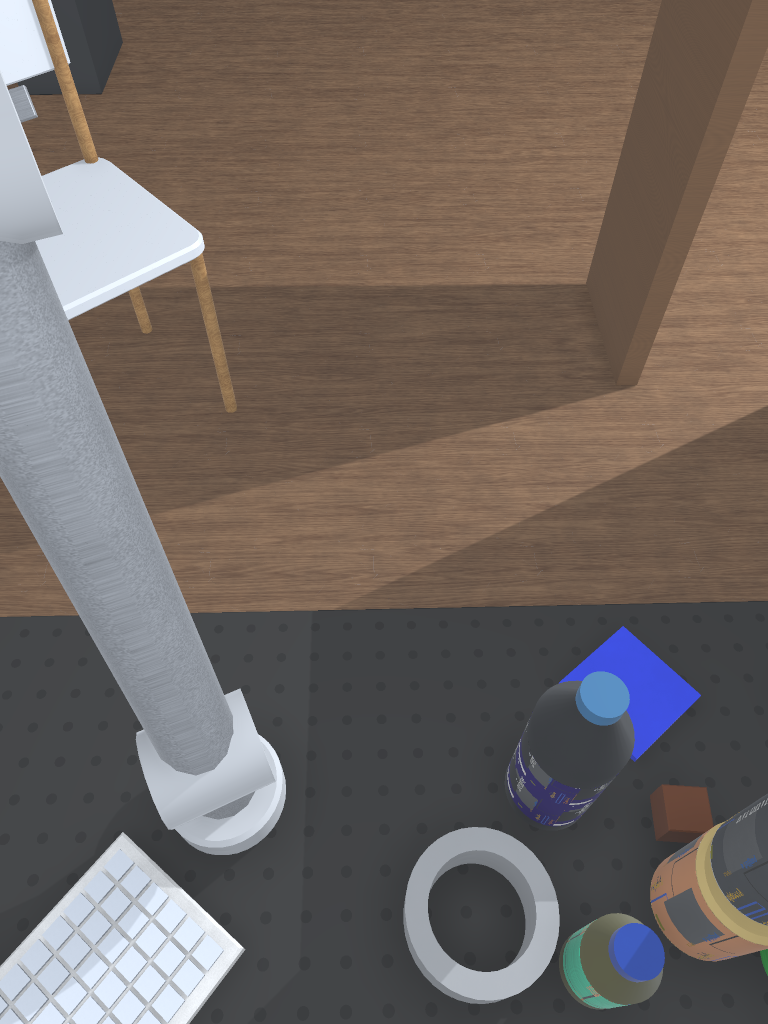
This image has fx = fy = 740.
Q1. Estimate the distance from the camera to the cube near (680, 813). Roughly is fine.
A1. About 22 inches from the camera.

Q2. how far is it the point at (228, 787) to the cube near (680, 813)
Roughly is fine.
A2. It comes to 14 inches.

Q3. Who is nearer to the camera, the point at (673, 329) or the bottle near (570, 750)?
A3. The bottle near (570, 750) is closer.

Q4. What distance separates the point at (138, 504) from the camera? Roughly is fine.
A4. 15 inches or so.

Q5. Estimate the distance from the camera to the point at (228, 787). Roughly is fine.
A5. The camera is 20 inches from the point at (228, 787).

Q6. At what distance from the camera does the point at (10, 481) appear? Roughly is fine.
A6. It's about 13 inches away.

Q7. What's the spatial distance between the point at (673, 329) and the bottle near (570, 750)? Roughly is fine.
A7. Around 68 inches.

